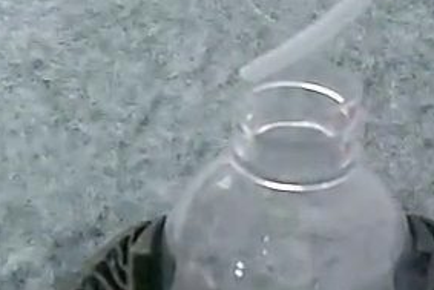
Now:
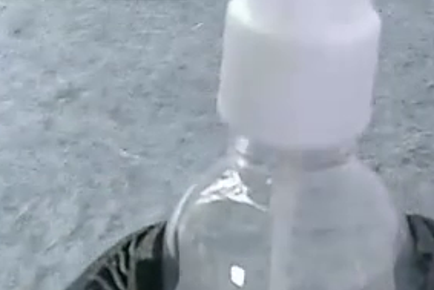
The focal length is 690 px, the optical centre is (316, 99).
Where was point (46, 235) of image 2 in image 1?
[169, 65]
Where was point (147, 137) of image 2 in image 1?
[282, 1]
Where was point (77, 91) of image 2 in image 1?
out of view
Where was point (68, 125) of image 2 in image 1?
out of view
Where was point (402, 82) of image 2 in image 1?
out of view
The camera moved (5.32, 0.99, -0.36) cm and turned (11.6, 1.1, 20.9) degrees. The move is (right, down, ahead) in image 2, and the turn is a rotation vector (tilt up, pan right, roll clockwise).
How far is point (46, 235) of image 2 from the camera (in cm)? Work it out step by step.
Same point in image 1: (169, 65)
Lens distortion: small
With the camera's turn undone = (169, 65) rotated by (-11.6, -1.1, -20.9) degrees = (176, 261)
Shift in x = 176 - 46 = 130 px
Pixels from centre = 176 - 316 = -140 px
Depth = (focal length * move right - pixels from centre * move ahead) / shift = (690 * 5.32 - (-140) * (-0.36)) / 130 = (3670.8 - 50.4) / 130 = 3620.4 / 130 = 27.8 cm
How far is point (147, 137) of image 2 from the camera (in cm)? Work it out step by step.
Same point in image 1: (282, 1)
Lens distortion: small
With the camera's turn undone = (282, 1) rotated by (-11.6, -1.1, -20.9) degrees = (262, 159)
Shift in x = 262 - 147 = 115 px
Pixels from centre = 262 - 316 = -54 px
Depth = (focal length * move right - pixels from centre * move ahead) / shift = (690 * 5.32 - (-54) * (-0.36)) / 115 = (3670.8 - 19.44) / 115 = 3651.36 / 115 = 31.8 cm
